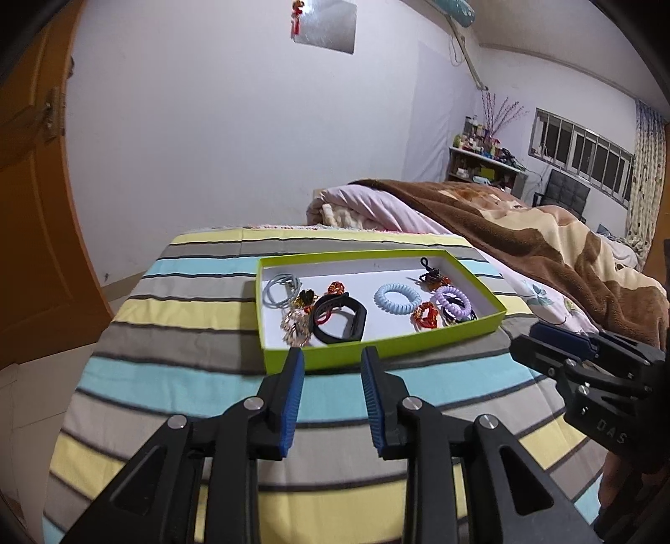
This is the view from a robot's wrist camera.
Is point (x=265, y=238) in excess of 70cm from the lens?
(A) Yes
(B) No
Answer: (B) No
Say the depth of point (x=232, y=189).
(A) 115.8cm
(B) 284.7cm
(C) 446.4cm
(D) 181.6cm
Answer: (A) 115.8cm
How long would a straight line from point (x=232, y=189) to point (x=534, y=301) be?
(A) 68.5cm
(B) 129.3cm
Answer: (B) 129.3cm
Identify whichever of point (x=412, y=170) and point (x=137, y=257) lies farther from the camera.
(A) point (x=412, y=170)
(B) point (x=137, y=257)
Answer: (A) point (x=412, y=170)
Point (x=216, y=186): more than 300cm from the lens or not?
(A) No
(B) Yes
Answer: (A) No
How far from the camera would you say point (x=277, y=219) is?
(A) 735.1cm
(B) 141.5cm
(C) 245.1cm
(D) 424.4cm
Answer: (B) 141.5cm
